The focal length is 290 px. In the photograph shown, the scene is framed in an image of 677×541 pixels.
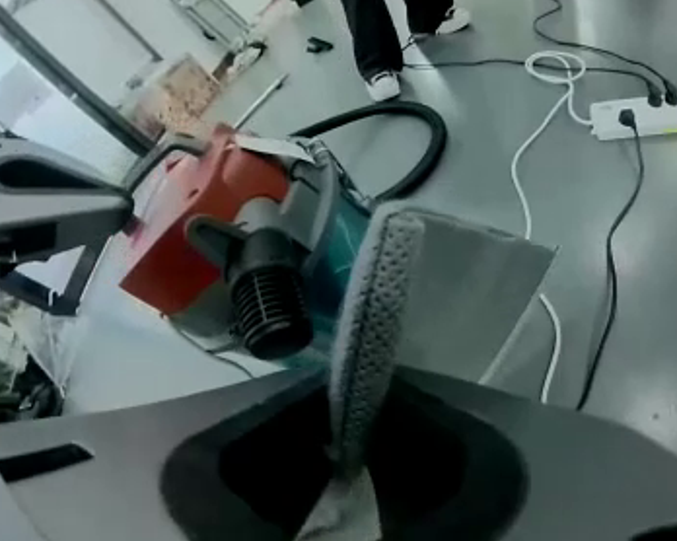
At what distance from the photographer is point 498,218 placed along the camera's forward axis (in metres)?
0.52

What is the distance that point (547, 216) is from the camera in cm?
46.4

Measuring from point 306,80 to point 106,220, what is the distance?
59.58 inches

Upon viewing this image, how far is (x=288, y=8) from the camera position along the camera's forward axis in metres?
3.03

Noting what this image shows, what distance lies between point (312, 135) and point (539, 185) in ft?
2.11

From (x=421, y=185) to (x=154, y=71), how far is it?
116.62 inches

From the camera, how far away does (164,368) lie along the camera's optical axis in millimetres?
925

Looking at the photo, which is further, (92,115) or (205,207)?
(92,115)

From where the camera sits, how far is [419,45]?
0.92m

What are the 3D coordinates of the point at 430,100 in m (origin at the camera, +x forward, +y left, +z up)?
(0.754, -0.276, 0.501)

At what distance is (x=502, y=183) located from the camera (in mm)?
537

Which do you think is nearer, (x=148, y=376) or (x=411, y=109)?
(x=411, y=109)

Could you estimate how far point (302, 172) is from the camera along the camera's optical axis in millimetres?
302

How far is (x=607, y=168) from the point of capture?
417 mm

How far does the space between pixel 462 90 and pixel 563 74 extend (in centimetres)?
28.4

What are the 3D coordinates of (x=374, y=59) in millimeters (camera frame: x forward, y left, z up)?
(824, -117, 704)

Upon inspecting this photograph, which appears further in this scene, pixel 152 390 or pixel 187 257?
pixel 152 390

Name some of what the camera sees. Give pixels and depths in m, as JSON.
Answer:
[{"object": "red vacuum cleaner", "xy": [197, 232], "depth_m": 0.202}]
